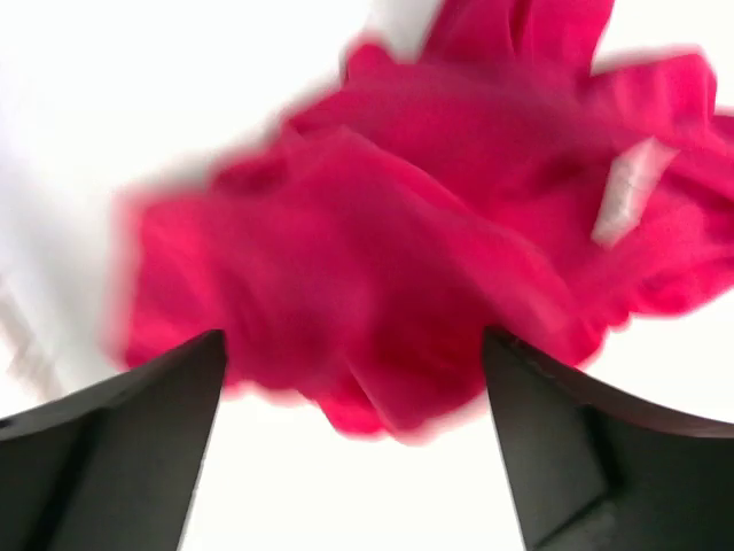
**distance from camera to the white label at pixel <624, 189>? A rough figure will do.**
16 cm

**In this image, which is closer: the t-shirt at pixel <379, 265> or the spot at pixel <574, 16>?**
The t-shirt at pixel <379, 265>

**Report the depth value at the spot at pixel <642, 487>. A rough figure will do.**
6 cm

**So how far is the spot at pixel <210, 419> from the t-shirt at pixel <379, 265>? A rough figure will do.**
7 cm

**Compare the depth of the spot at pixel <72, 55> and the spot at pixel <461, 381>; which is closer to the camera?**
The spot at pixel <461, 381>

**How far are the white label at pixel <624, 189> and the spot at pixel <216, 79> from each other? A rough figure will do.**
18 cm

